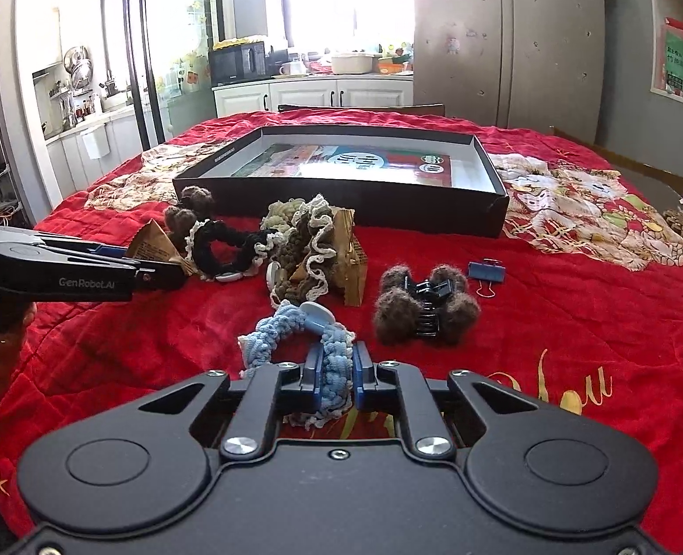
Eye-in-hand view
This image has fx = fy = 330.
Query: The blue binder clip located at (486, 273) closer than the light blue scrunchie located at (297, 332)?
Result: no
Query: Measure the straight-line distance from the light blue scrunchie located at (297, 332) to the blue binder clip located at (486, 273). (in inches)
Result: 5.4 in
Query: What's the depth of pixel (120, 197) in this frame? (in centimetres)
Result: 38.7 cm
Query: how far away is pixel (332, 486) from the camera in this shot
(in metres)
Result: 0.047 m
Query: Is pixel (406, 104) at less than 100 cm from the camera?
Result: no
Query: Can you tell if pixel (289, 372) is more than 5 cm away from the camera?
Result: yes
